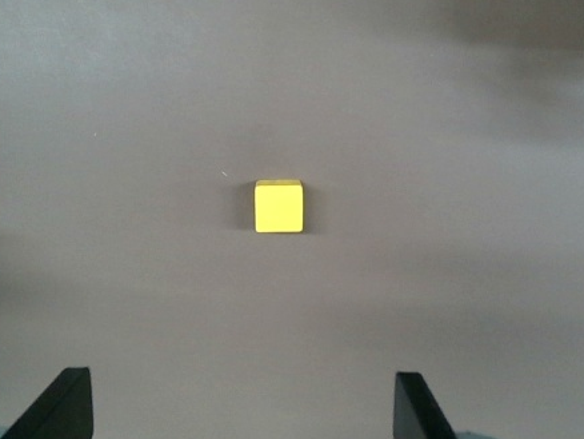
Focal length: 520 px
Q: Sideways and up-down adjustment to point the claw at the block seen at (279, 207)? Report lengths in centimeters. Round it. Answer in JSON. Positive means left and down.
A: {"left_cm": -1, "down_cm": -1}
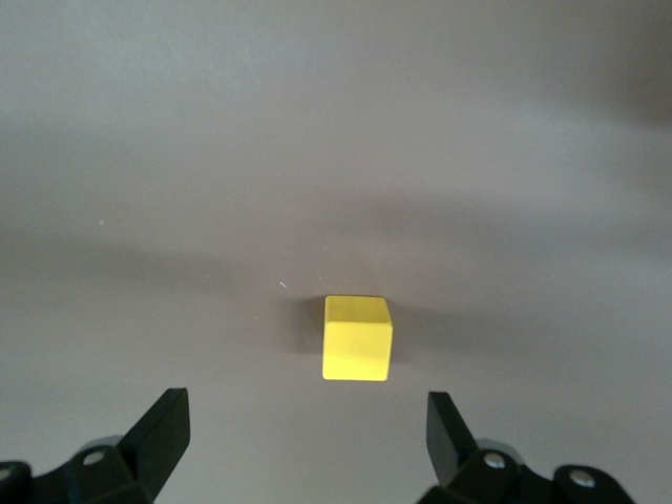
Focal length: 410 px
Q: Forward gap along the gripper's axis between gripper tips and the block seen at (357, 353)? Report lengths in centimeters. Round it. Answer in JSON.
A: {"value_cm": 13}
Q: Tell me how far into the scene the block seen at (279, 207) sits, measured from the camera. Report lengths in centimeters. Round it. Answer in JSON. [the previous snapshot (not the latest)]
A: {"value_cm": 54}
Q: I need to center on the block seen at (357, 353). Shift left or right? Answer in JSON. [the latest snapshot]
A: {"value": "right"}
